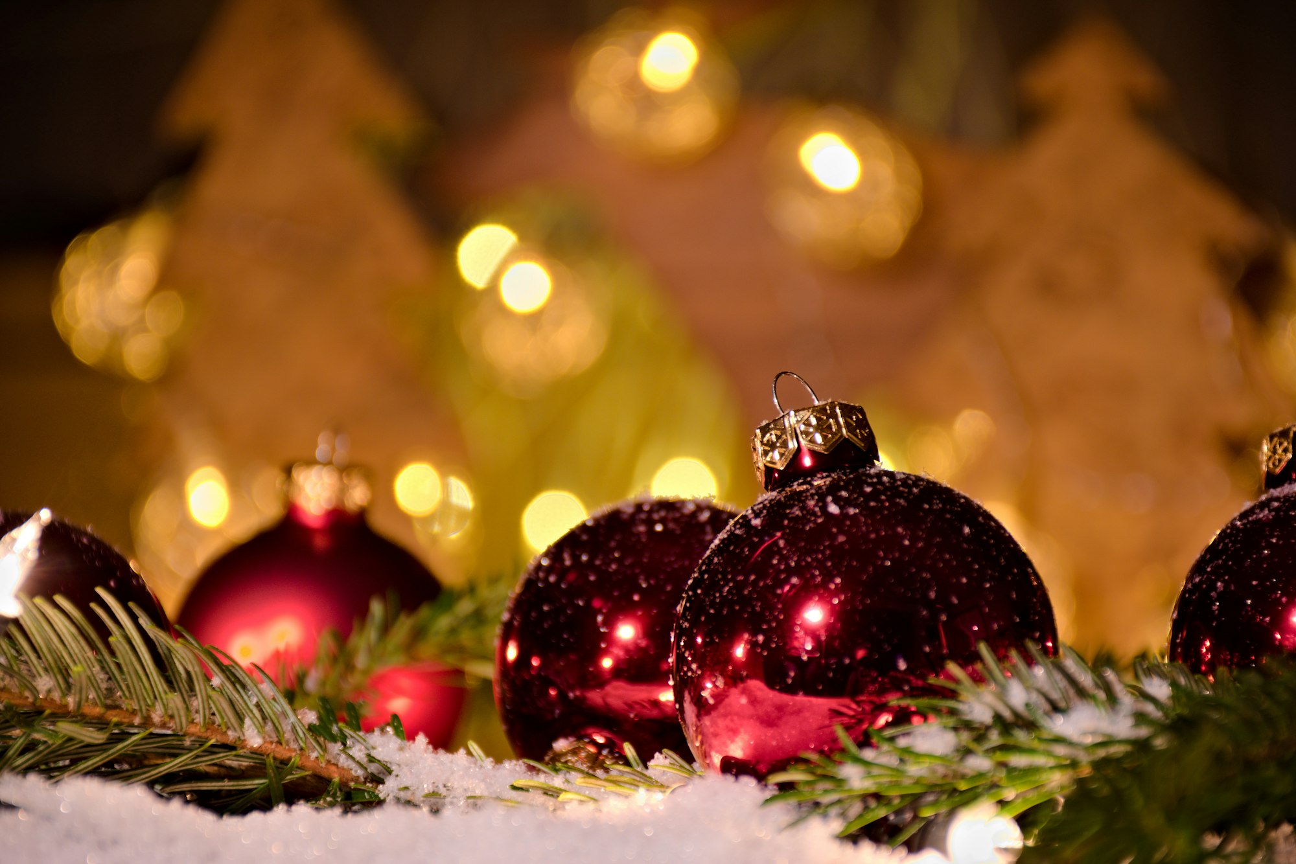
Input: I'd like the distance from the camera to the pine branch at pixel (x=402, y=642). (Unit: m) No need to be exact.
Output: roughly 0.30 metres
Input: I'd like the distance from the camera to the ornament gold cap at pixel (x=811, y=439). (Unit: m) No need to be exact.
Output: roughly 0.24 metres
Input: I'd like the distance from the camera to the spot at (x=597, y=569). (Unit: m) No need to be exact.
Output: roughly 0.26 metres
Input: I'd like the distance from the camera to the spot at (x=295, y=663). (Unit: m) No need to be exact.
Output: roughly 0.31 metres
